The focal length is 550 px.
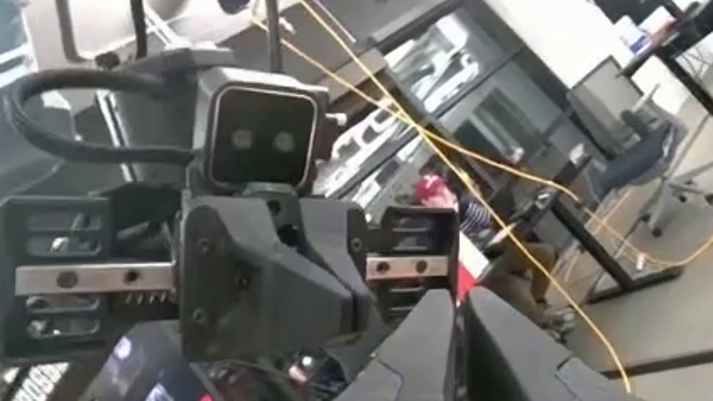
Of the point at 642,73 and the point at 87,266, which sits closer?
the point at 87,266

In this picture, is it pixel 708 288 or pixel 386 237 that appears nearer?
pixel 386 237

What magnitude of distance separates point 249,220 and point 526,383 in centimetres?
16.3

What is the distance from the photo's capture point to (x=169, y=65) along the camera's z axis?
0.272 meters

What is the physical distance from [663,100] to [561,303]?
166.0cm

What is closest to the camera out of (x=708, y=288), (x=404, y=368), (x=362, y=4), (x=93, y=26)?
(x=404, y=368)

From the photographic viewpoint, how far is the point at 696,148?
161.31 inches

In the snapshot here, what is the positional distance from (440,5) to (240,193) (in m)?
4.490

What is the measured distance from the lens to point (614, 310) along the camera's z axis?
331.4 centimetres

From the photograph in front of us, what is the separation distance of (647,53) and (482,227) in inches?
60.51

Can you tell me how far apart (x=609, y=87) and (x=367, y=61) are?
5.732 feet

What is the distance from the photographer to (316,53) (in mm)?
3975

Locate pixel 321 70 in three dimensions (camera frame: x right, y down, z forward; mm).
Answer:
(-235, -921, 3935)

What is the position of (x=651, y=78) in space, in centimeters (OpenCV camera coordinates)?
(214.5, -88.6, 380.7)

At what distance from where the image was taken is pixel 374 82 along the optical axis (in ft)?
13.350

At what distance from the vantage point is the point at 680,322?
2580 mm

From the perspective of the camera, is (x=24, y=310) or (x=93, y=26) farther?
(x=93, y=26)

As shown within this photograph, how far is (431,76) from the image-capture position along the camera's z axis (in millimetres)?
4281

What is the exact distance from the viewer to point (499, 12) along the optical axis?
4526 mm

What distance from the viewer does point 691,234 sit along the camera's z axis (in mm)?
3296

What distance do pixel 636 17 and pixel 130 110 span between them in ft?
12.155

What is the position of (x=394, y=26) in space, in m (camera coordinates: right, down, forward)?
(0.302, -1.334, 4.213)

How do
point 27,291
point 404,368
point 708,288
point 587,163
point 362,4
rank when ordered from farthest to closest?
point 362,4, point 587,163, point 708,288, point 27,291, point 404,368
